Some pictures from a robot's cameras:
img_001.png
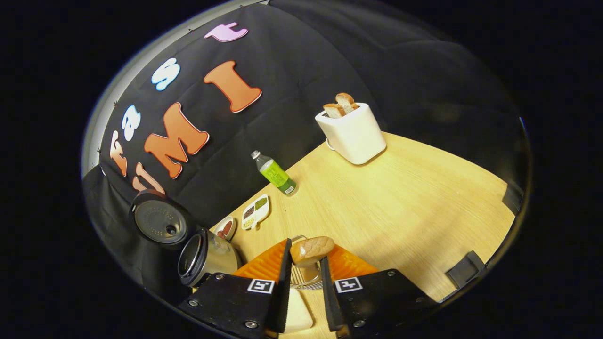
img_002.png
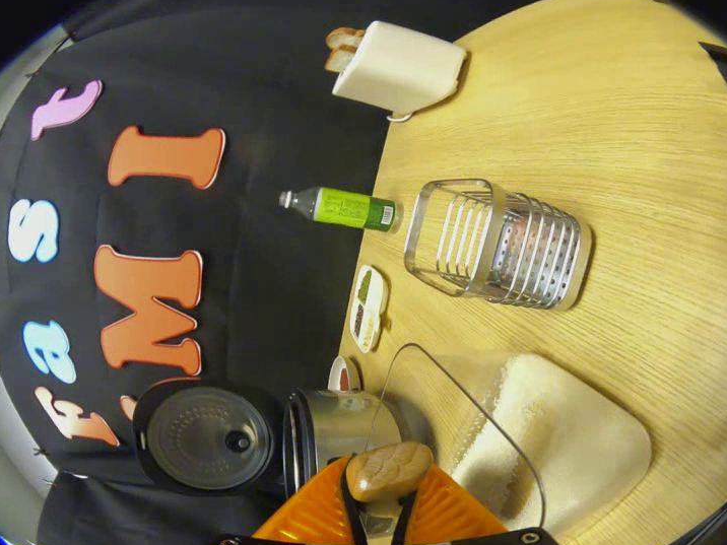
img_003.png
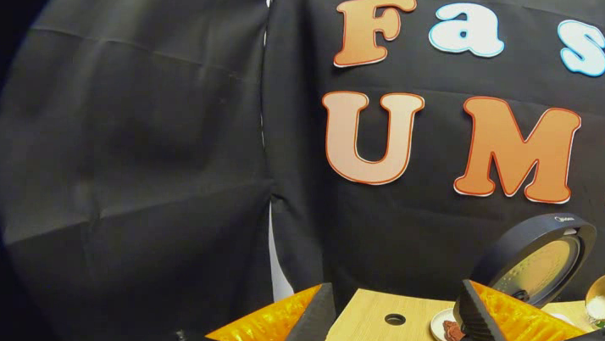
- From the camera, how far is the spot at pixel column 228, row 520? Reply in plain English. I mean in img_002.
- Roughly 74.1 centimetres from the viewpoint.
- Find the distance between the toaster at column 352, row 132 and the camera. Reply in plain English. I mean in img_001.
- Approximately 35.0 centimetres.
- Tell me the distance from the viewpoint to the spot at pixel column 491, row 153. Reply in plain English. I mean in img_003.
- Looks like 60.6 centimetres.
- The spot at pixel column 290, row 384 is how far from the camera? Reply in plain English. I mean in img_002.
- Roughly 89.1 centimetres.
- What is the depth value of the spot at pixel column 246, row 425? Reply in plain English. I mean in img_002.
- I'd say 43.7 centimetres.
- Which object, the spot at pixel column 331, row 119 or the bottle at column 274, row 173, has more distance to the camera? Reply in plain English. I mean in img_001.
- The bottle at column 274, row 173 is further away.
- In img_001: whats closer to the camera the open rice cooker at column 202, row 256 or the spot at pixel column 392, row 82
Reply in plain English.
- That would be the open rice cooker at column 202, row 256.
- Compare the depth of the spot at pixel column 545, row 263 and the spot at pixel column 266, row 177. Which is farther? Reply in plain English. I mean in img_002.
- The spot at pixel column 266, row 177 is further.
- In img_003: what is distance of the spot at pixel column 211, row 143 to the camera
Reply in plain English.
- I'd say 76.4 centimetres.
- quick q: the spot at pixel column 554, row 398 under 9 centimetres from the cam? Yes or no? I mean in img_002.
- No
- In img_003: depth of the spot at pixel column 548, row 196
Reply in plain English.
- The spot at pixel column 548, row 196 sits about 52.4 centimetres away.
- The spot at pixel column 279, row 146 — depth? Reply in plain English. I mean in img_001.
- The spot at pixel column 279, row 146 sits about 73.9 centimetres away.
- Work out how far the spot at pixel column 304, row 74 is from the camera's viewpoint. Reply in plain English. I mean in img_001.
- Roughly 58.3 centimetres from the viewpoint.
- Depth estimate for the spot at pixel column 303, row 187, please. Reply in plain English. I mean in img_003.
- Approximately 100.8 centimetres.
